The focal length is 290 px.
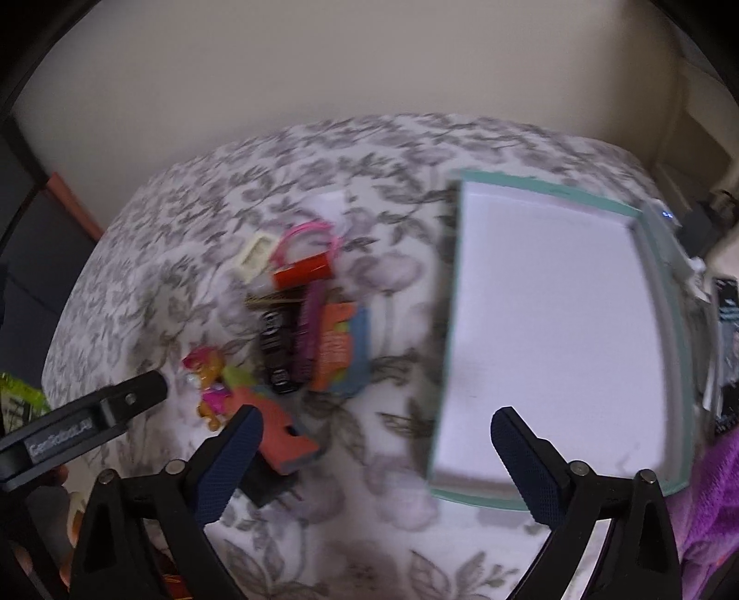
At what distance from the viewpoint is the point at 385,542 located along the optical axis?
152mm

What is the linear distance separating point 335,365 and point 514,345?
133 millimetres

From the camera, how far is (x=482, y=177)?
0.830ft

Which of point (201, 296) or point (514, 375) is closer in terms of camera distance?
point (514, 375)

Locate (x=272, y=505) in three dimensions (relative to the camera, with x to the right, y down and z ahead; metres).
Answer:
(-0.078, 0.137, 0.174)

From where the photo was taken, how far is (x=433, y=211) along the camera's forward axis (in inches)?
10.76

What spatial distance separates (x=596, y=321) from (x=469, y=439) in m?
0.150

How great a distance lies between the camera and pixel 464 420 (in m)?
0.180

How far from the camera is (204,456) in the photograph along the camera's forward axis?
69 millimetres

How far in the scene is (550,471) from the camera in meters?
0.063

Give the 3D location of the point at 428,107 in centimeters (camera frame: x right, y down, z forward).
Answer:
(9.3, -37.9, 38.3)

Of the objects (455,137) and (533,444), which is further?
(455,137)

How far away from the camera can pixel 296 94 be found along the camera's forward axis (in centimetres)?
39.7

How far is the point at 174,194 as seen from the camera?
17.51 inches

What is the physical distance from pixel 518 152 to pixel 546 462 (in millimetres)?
398

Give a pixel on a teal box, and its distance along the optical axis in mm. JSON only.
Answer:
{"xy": [544, 186], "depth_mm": 236}

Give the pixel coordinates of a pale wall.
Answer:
[370, 69]

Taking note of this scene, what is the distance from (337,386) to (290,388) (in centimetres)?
4.1

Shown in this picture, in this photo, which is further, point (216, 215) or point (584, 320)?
point (216, 215)
